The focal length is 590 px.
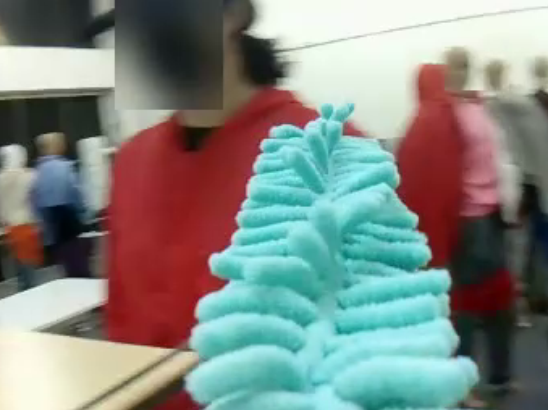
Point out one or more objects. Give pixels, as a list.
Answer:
- turquoise duster (328, 354)

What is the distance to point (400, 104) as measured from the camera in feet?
18.726

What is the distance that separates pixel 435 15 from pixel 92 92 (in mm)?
4579

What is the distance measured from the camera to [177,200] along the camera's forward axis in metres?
0.793

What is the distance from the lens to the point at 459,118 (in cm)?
231.2

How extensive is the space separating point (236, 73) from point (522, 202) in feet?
8.982

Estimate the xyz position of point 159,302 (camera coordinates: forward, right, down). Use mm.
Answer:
(809, -164, 138)

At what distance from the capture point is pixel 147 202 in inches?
32.34

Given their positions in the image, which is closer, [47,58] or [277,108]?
[277,108]

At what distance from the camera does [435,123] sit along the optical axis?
230.1 cm

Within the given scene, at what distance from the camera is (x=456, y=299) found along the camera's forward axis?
8.108 ft

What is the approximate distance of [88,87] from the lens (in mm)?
7338

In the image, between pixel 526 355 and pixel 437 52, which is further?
pixel 437 52

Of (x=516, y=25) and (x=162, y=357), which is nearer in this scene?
(x=162, y=357)

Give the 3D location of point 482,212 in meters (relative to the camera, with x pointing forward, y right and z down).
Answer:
(2.357, 0.881, 0.030)

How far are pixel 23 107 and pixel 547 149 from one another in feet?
19.746

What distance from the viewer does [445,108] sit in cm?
230.1

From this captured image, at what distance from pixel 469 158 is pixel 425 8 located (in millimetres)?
3615
